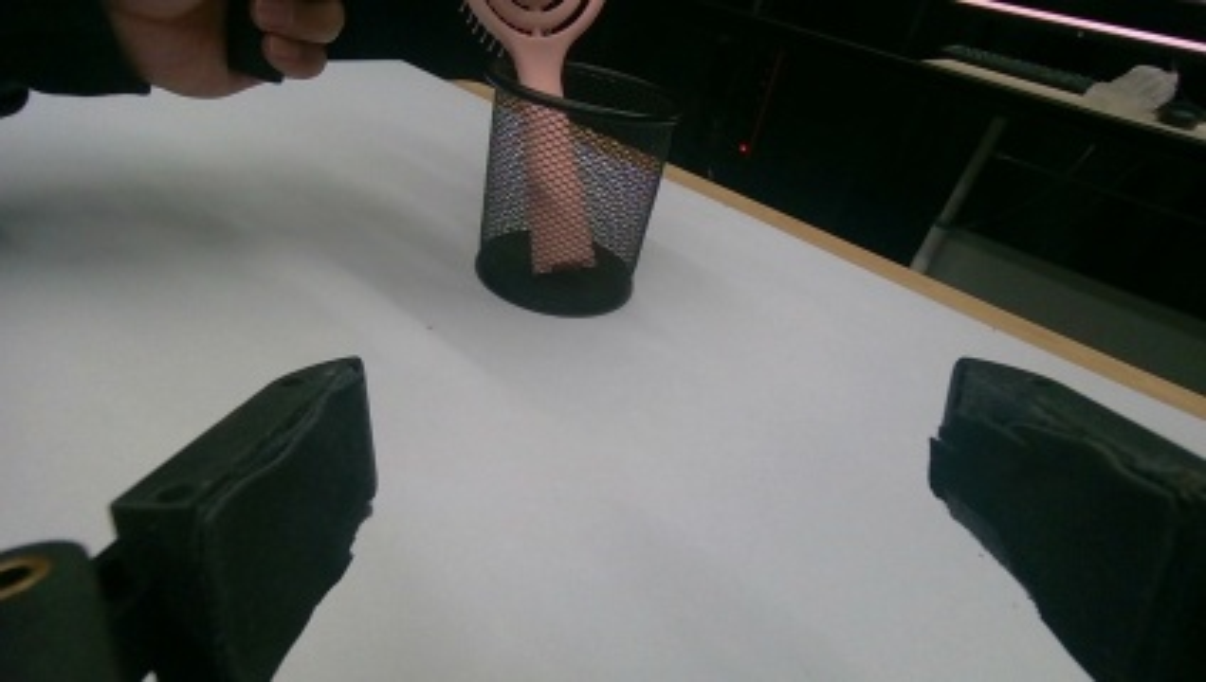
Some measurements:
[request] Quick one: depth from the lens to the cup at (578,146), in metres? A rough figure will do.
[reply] 0.25 m
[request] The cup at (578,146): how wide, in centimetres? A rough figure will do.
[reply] 8 cm
